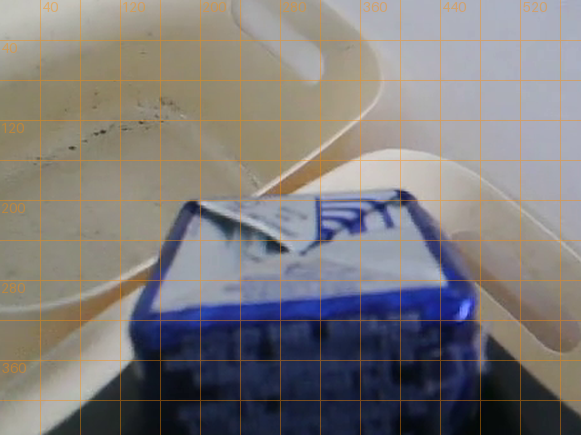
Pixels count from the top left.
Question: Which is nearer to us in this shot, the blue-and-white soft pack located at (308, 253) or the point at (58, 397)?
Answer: The blue-and-white soft pack located at (308, 253)

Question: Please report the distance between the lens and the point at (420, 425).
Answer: 8.2 centimeters

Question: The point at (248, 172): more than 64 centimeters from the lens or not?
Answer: No

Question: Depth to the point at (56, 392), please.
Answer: 18.4 centimeters

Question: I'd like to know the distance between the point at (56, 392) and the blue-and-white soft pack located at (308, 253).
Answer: 12.4 centimeters

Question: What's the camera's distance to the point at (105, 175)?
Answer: 40.5 centimeters

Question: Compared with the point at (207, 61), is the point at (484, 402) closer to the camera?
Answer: Yes

